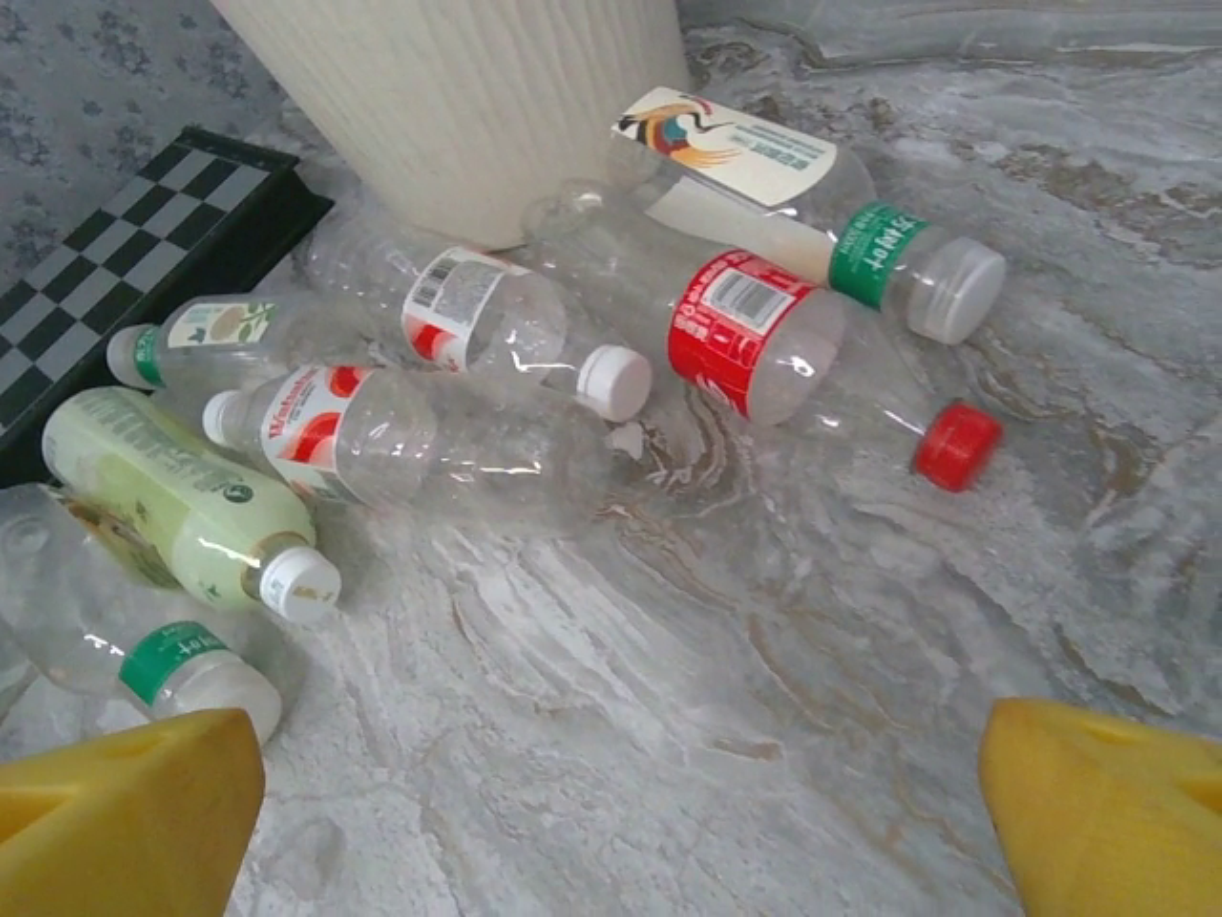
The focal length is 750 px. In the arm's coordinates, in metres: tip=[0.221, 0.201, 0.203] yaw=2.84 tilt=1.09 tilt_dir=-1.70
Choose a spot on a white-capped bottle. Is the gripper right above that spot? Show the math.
White-capped bottle: pixel (107, 635)
Spot straight below the gripper: (811, 887)
Offset right in the image ≈ -0.289 m
Offset up in the image ≈ 0.107 m
Image right, in the arm's axes = (cos(yaw), sin(yaw)) = (cos(2.84), sin(2.84)) = (-0.955, 0.297)
Image up, in the arm's axes = (-sin(yaw), cos(yaw)) = (-0.297, -0.955)
Move = offset right × image right + offset up × image up = -0.289 × (-0.955, 0.297) + 0.107 × (-0.297, -0.955) = (0.244, -0.188) m
New position = tip + move = (0.221, 0.201) + (0.244, -0.188) = (0.465, 0.013) m
Length of the move = √(0.244² + (-0.188)²) = 0.308 m
Lined up (within 0.02 m)? 0.308 ≥ 0.02, so no
